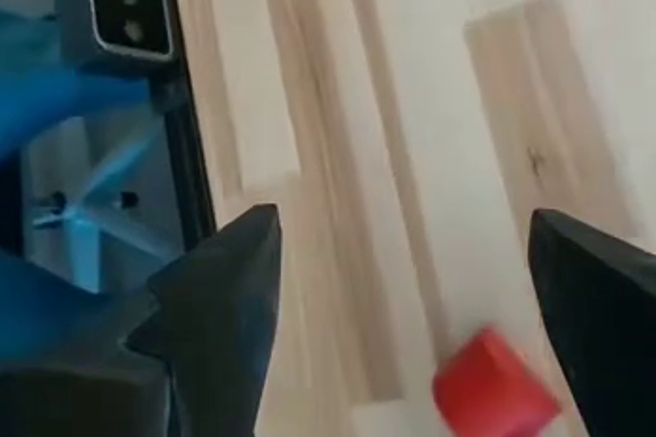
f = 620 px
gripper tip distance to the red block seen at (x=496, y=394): 0.13 m
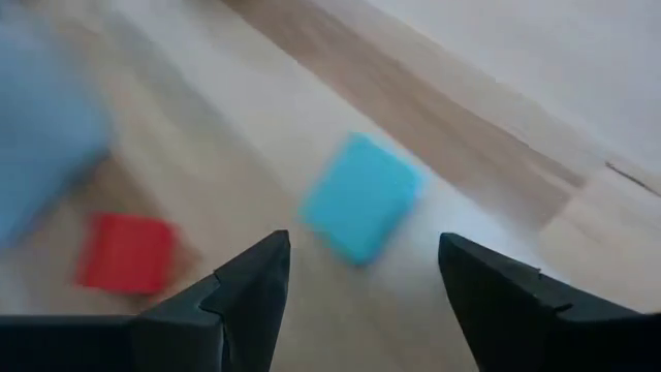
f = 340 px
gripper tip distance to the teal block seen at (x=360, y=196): 0.02 m
